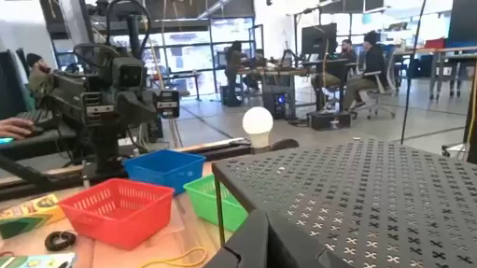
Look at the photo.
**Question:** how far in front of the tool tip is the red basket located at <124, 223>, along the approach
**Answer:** Something like 10.3 inches.

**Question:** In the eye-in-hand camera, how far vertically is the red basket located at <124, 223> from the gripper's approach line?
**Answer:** Just 6.2 inches down.

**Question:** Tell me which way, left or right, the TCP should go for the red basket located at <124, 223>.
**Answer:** My answer: left.

